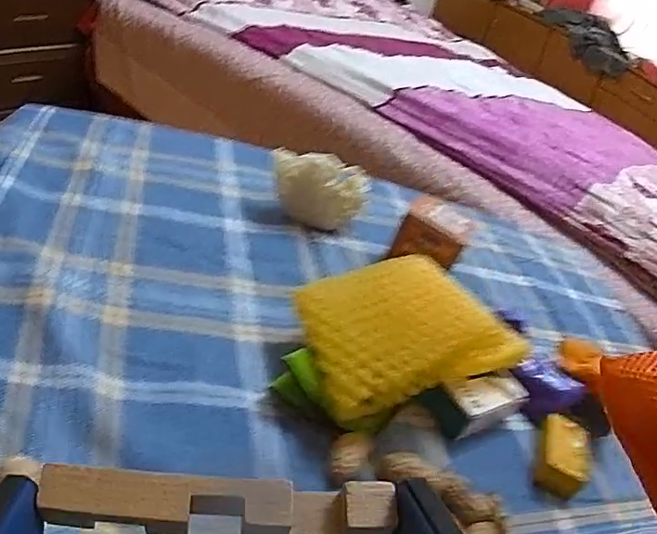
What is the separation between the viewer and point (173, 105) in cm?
136.7

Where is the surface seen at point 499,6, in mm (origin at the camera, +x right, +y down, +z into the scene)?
(1105, -1607, 3155)

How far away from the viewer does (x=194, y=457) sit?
21.1cm

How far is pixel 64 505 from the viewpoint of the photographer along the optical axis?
95 millimetres

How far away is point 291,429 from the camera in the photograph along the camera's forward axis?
24.2 cm

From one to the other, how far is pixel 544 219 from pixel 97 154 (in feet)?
2.49

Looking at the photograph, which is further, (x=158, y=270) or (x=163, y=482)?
(x=158, y=270)

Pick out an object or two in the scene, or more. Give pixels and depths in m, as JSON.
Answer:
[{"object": "blue plaid cloth", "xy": [80, 314], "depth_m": 0.251}]

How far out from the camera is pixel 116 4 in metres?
1.46

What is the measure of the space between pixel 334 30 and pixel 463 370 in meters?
1.54

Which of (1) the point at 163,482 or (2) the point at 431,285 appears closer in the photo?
(1) the point at 163,482

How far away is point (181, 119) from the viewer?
1.36 metres

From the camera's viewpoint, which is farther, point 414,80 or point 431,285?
point 414,80

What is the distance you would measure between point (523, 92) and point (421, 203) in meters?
1.71

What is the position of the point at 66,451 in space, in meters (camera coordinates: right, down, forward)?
(-0.098, 0.069, 0.190)

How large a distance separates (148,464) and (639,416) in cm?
18.3

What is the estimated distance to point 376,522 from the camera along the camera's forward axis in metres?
0.10

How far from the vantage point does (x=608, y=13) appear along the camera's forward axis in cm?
302.3
